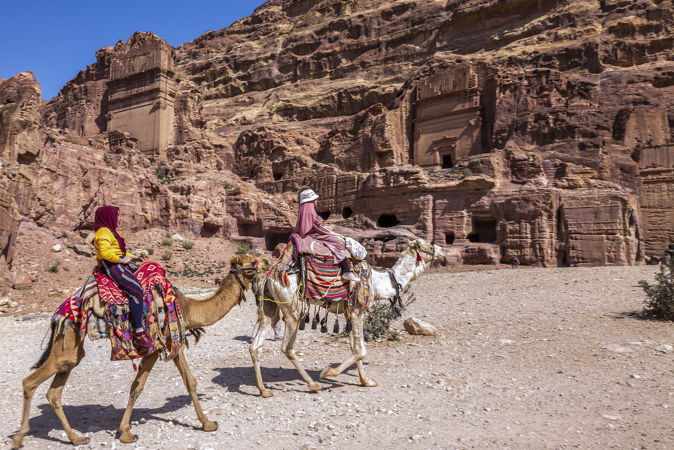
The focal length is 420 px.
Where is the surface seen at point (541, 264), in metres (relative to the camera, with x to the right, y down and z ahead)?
(9.08, 1.73, 19.09)

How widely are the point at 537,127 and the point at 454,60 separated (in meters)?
10.1

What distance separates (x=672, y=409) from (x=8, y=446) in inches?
260

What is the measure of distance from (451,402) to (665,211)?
2399cm

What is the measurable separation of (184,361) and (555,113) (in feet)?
86.9

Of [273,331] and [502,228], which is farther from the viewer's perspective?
[502,228]

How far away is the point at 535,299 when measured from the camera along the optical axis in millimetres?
11158

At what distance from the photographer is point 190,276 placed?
62.6ft

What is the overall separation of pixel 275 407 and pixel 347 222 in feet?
67.2

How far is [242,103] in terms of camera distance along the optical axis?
60712 mm

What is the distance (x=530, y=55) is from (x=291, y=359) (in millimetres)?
42609

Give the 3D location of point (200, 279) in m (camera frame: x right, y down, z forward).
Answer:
(-6.03, 2.41, 18.54)

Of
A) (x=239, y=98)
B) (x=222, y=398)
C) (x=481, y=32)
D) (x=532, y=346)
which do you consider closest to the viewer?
(x=222, y=398)

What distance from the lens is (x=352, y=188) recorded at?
2749 cm

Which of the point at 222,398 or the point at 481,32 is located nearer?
the point at 222,398

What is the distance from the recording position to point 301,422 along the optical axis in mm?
4486

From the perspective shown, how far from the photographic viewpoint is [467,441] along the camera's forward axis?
3.91 meters

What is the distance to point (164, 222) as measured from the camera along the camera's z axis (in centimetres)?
2435

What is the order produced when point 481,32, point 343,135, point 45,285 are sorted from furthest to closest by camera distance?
point 481,32, point 343,135, point 45,285

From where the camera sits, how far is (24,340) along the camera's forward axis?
28.0 feet

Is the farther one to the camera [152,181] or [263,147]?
[263,147]

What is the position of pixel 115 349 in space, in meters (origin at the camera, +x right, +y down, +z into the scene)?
(-2.10, 1.18, 3.97)

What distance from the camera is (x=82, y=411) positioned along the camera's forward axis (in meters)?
4.81
